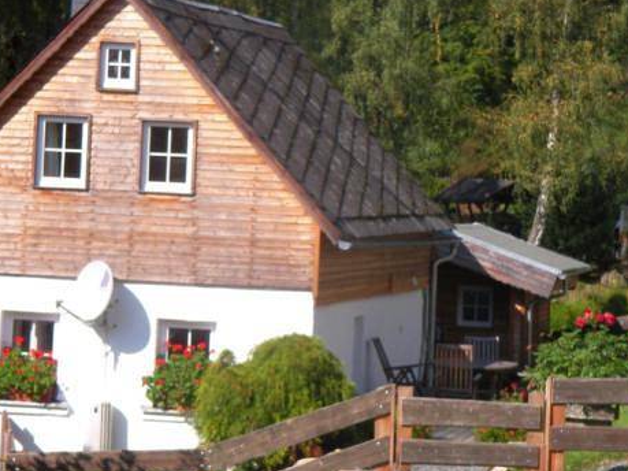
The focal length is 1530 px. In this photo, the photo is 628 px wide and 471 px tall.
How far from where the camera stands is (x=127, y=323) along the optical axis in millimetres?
22945

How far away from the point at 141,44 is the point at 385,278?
5.67 m

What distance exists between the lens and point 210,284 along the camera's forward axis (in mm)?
22604

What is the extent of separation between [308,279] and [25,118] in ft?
16.7

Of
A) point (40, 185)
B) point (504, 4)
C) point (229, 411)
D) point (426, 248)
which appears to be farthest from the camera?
point (504, 4)

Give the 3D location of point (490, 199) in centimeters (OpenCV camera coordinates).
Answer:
(576, -118, 5012)

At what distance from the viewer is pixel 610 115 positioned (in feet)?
134

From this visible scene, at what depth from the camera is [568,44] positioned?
130 ft

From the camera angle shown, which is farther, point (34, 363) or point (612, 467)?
point (34, 363)

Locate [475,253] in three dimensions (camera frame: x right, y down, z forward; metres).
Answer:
(3.08, 0.35, 29.33)

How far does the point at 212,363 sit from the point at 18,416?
3316 millimetres

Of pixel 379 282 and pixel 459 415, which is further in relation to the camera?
pixel 379 282

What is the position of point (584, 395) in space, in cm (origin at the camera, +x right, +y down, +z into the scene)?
(232, 137, 1318)

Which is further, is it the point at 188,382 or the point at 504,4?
the point at 504,4

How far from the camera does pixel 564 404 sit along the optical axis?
43.6ft

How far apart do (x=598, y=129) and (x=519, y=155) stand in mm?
2242

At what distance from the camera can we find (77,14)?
23.4 m

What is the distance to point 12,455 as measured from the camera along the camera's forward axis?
14.3 m

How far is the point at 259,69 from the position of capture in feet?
81.9

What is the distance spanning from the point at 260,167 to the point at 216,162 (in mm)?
691

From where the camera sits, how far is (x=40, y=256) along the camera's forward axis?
2342 centimetres

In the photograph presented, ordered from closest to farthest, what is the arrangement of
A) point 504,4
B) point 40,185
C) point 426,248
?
point 40,185, point 426,248, point 504,4

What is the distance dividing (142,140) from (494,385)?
8714 millimetres
